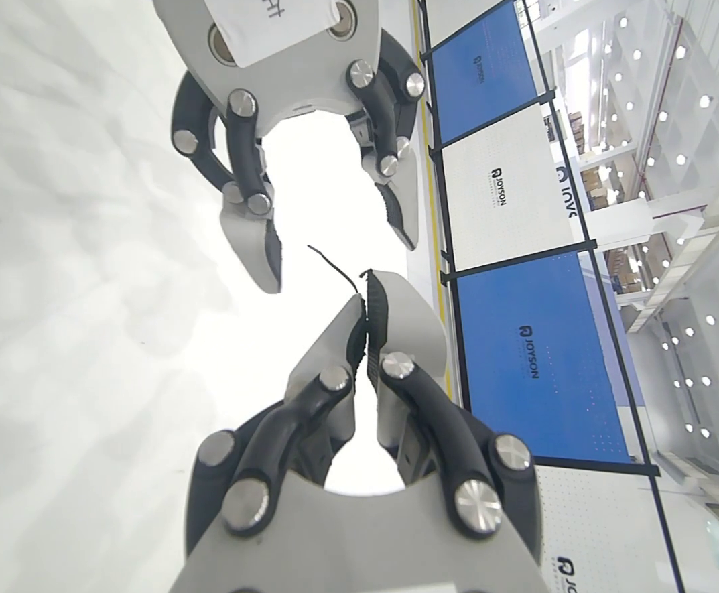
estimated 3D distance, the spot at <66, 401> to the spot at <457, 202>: 2.9 meters
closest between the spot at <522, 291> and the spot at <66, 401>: The spot at <66, 401>
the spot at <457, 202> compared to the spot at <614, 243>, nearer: The spot at <457, 202>
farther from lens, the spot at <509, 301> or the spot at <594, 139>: The spot at <594, 139>
